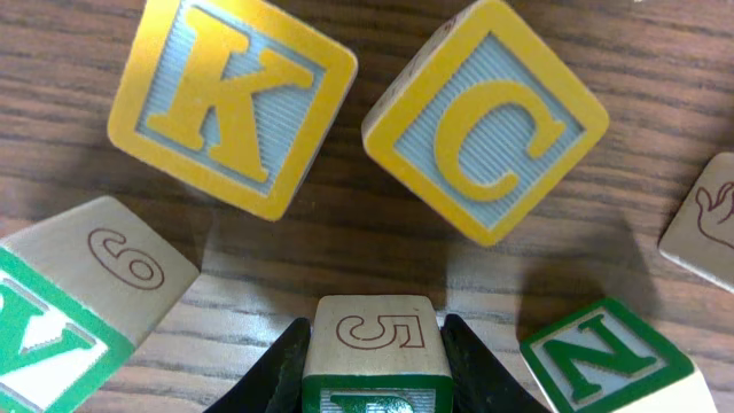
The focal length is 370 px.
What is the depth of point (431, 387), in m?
0.073
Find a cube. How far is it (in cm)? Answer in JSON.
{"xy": [485, 122], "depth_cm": 5.8}
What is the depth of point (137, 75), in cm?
5.4
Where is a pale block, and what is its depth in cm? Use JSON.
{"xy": [375, 367], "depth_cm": 7.4}
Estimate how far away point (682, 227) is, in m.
0.093
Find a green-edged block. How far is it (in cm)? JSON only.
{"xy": [602, 360], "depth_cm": 8.8}
